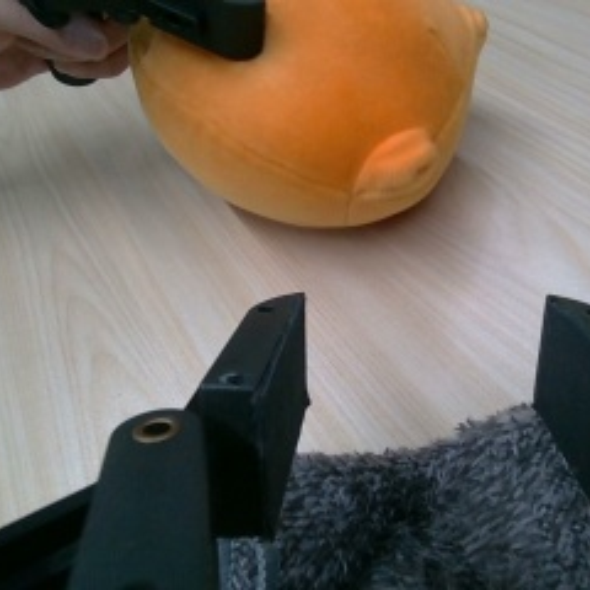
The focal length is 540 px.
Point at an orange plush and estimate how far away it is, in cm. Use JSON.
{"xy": [310, 129], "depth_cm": 18.7}
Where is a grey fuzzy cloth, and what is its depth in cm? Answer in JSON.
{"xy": [460, 512], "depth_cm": 13.3}
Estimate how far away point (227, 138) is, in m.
0.19
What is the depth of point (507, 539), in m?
0.12
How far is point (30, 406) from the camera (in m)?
0.22
